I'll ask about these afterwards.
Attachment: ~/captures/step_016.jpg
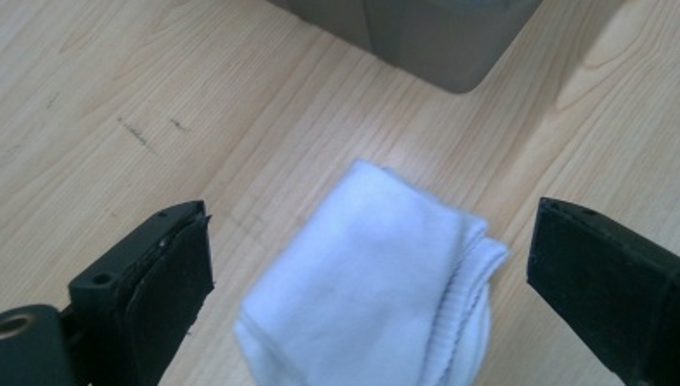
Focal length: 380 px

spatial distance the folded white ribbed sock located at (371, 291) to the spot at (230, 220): 0.089 m
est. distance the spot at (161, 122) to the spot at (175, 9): 0.082 m
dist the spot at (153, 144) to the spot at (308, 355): 0.153 m
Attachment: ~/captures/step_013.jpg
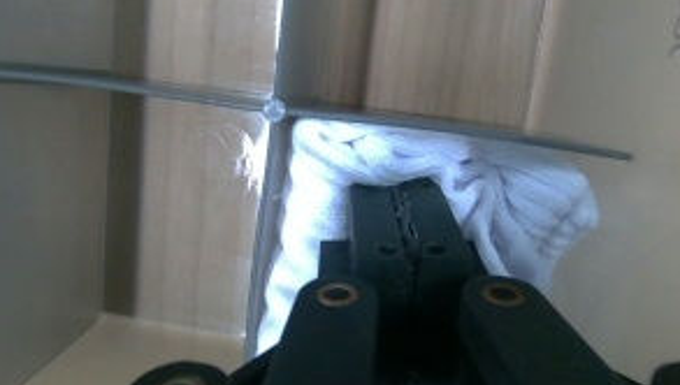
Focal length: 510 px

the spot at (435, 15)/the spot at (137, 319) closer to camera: the spot at (435, 15)
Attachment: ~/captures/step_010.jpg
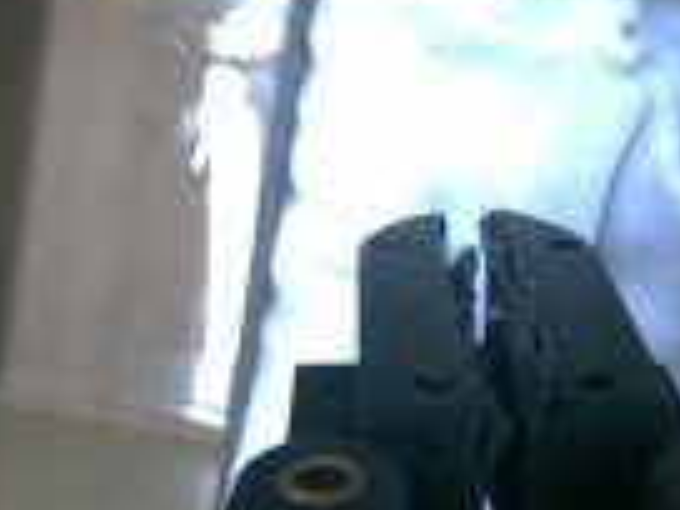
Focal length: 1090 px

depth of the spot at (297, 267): 0.103 m
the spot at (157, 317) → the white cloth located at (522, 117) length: 0.086 m
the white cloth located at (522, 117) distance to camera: 0.098 m
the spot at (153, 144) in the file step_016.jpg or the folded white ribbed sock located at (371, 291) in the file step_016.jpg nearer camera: the folded white ribbed sock located at (371, 291) in the file step_016.jpg
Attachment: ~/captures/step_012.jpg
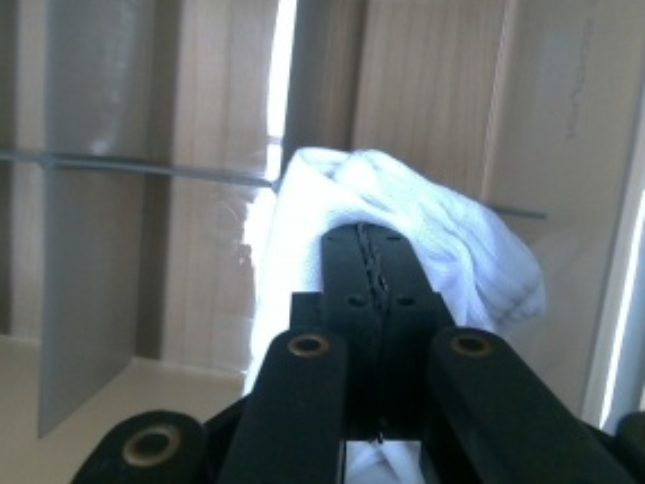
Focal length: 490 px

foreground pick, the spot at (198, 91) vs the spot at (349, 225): the spot at (349, 225)
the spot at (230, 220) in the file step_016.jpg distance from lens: 0.195 m
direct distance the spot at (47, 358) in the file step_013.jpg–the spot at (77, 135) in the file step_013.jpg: 0.057 m
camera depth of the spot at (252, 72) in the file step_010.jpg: 0.163 m
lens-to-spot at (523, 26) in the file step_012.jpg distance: 0.142 m
